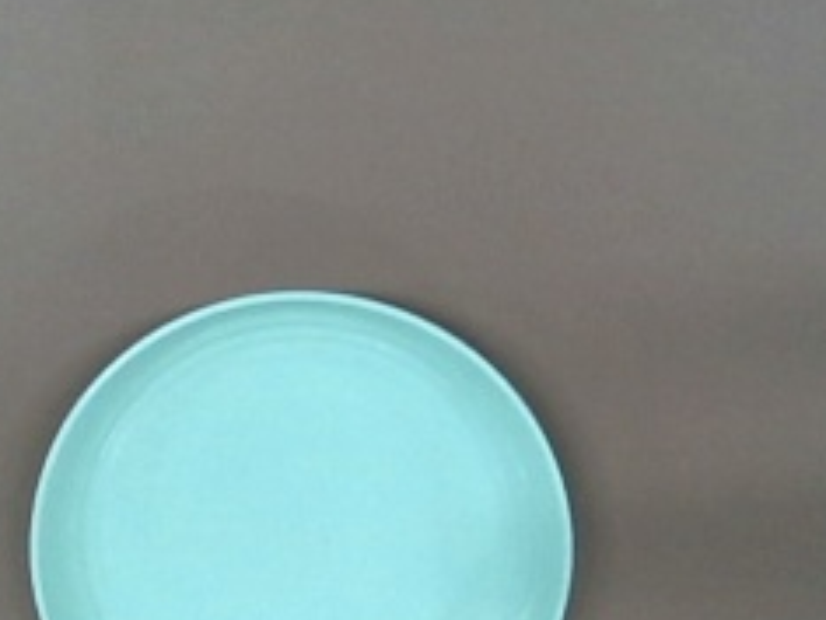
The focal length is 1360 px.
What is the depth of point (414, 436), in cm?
50.6
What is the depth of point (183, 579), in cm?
51.8
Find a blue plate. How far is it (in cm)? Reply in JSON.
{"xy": [306, 527], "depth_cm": 51.4}
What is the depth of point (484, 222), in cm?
49.1
